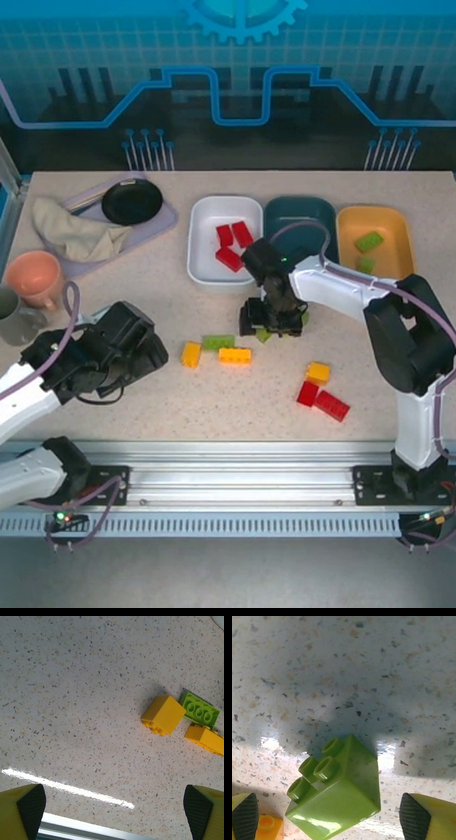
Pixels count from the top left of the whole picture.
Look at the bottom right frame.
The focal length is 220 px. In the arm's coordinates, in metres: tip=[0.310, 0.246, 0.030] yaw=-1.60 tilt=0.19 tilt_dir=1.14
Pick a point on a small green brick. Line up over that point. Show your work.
Small green brick: at (336, 791)
Going straight down, the gripper lands at: (328, 804)
Gap right in the image ≈ 0.004 m
Gap up in the image ≈ 0.018 m
Image right, in the arm's axes = (cos(yaw), sin(yaw)) = (cos(-1.60), sin(-1.60)) = (-0.029, -1.000)
Image up, in the arm's axes = (-sin(yaw), cos(yaw)) = (1.000, -0.029)
Move = gap right · image right + gap up · image up = 0.004 · (-0.029, -1.000) + 0.018 · (1.000, -0.029) = (0.018, -0.005) m
Target = tip + move = (0.310, 0.246) + (0.018, -0.005) = (0.328, 0.241) m
Distance to move = √(0.018² + (-0.005)²) = 0.019 m
Already lined up (within 0.02 m)? 0.019 < 0.02, so yes
